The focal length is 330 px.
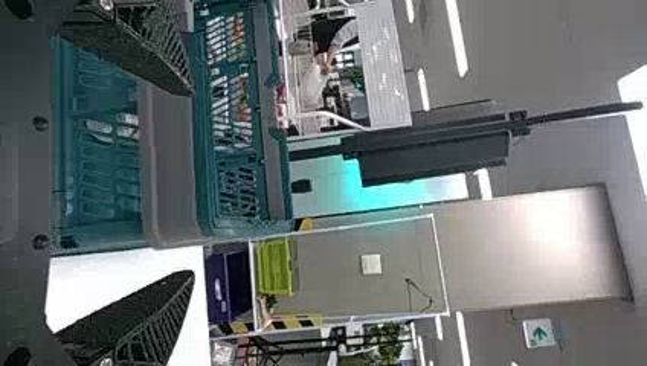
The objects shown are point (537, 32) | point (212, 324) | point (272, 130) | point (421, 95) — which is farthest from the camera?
point (421, 95)

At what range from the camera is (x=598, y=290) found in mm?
2023

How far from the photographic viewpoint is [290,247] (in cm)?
203.5

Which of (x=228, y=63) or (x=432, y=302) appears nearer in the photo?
(x=228, y=63)

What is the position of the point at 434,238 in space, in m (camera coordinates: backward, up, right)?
(-2.098, -0.362, 0.669)

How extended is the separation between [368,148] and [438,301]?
1.20 metres

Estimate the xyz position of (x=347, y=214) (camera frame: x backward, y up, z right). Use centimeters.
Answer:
(-232.3, -22.9, 13.0)

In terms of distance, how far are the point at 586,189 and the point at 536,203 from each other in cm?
33.1

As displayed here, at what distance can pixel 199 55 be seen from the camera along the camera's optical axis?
0.926 ft

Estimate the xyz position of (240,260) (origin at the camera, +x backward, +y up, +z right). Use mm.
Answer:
(-2119, -503, -564)

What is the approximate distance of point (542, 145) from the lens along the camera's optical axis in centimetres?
278.6

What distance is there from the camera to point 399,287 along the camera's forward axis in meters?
2.17

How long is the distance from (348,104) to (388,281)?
6.72m

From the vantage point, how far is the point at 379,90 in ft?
5.30

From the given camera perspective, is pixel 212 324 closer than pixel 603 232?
Yes

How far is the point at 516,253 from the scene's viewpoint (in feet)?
6.93

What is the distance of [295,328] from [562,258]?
1.76 meters

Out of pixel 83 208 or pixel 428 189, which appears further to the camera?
pixel 428 189

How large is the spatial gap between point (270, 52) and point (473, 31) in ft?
13.83

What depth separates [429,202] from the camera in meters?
2.27

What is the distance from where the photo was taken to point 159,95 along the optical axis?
0.918 feet

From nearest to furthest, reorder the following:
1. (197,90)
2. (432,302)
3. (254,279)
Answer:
(197,90), (254,279), (432,302)

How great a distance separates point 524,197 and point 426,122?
1.06 m
